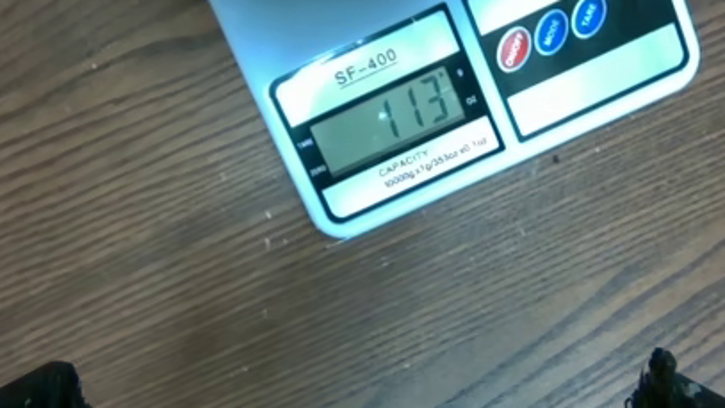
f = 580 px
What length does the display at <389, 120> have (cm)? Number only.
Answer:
5.2
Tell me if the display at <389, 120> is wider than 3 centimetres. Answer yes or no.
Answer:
no
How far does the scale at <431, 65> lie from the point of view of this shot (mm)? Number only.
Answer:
203
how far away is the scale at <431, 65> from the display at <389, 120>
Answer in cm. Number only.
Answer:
2.4
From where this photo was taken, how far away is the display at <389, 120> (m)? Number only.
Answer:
0.206
